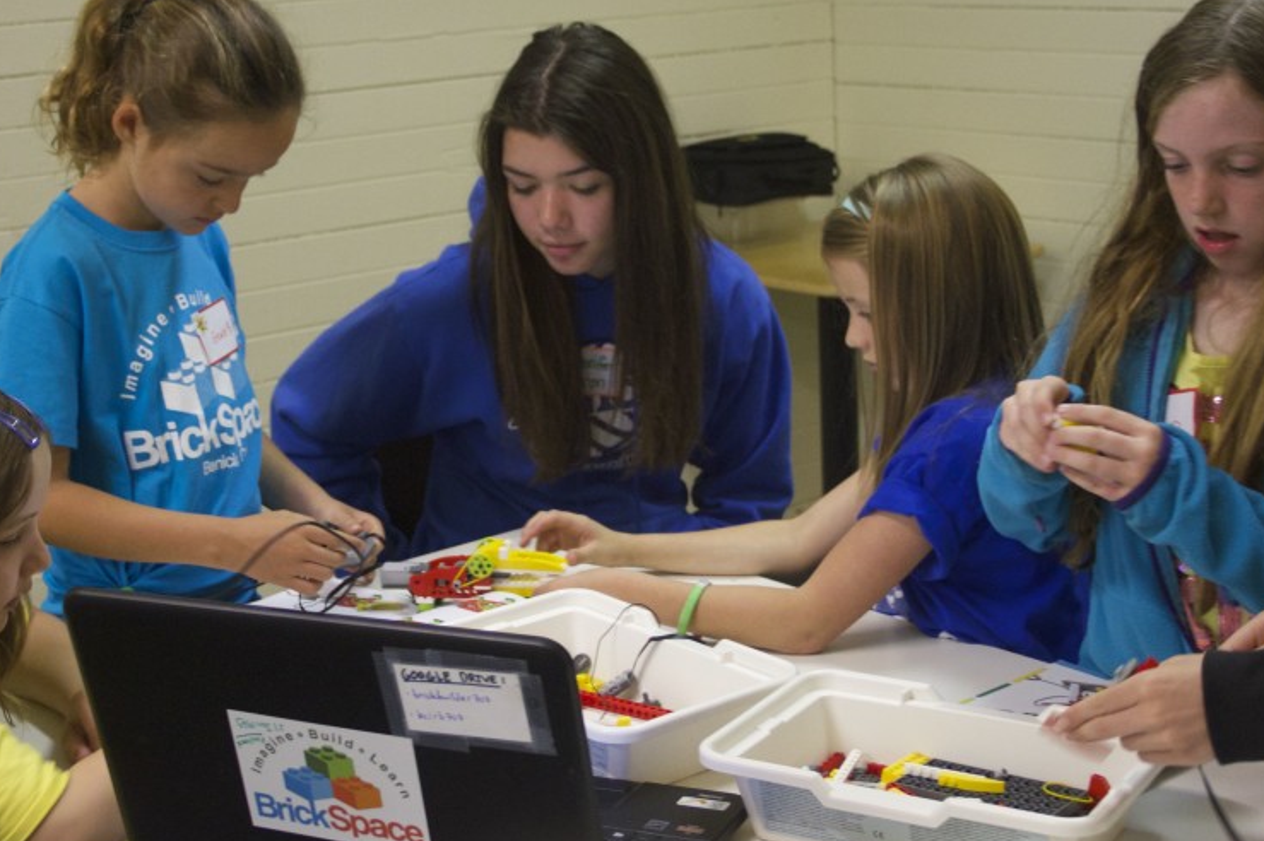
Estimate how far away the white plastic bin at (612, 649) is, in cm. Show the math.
Edge pixels: (463, 621), (736, 718)
Physical span ≈ 28.9 cm
Span in pixels = sqrt((736 - 463)^2 + (718 - 621)^2) = 290 px
Focal length ≈ 1720 px
Distance = focal length * physical span / span in pixels = 1720 * 28.9 / 290 = 171.4 cm
